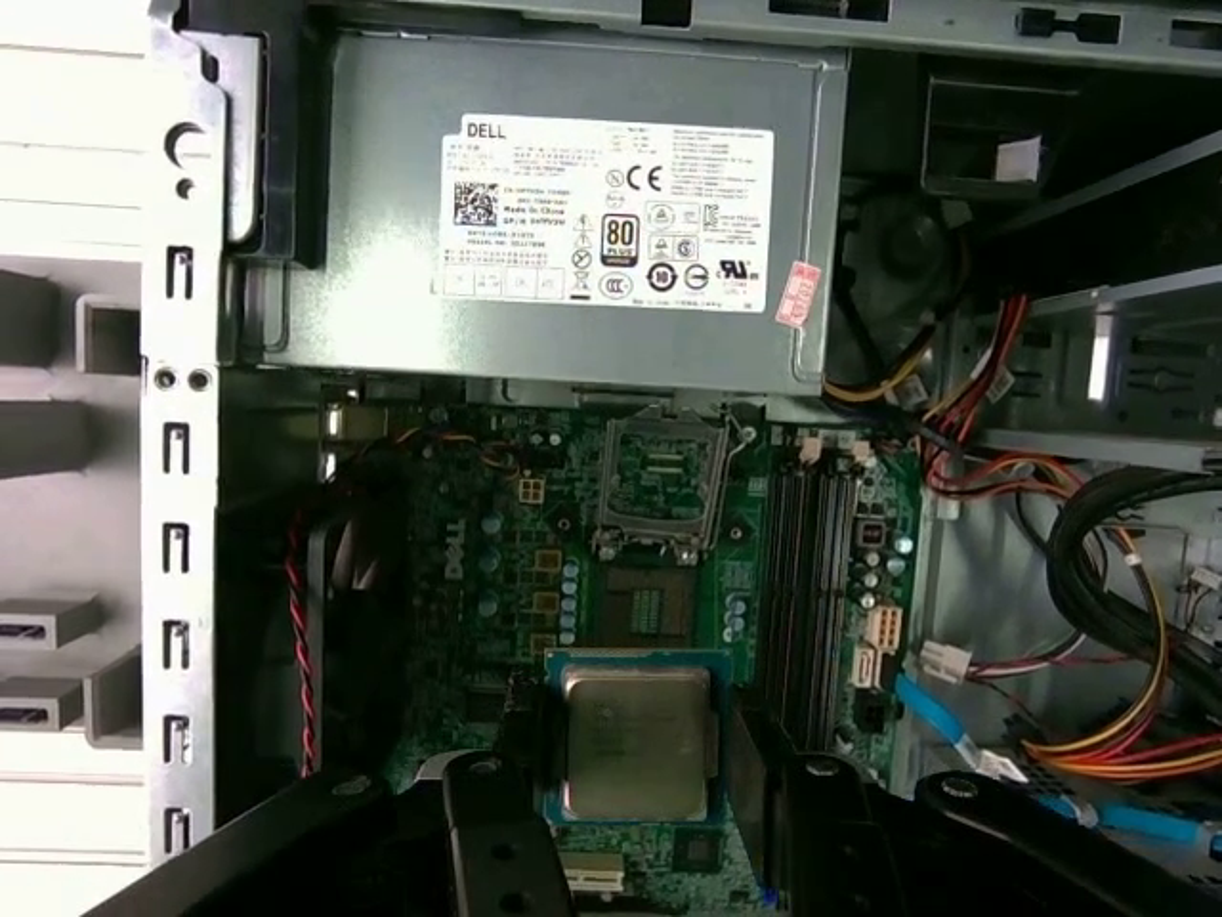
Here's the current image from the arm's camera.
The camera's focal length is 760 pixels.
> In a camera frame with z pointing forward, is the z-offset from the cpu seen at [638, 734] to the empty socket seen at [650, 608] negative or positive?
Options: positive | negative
positive
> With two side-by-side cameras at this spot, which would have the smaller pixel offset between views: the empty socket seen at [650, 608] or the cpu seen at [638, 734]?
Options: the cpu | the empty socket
the empty socket
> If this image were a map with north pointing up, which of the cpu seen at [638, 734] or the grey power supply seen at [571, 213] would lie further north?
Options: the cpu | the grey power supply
the grey power supply
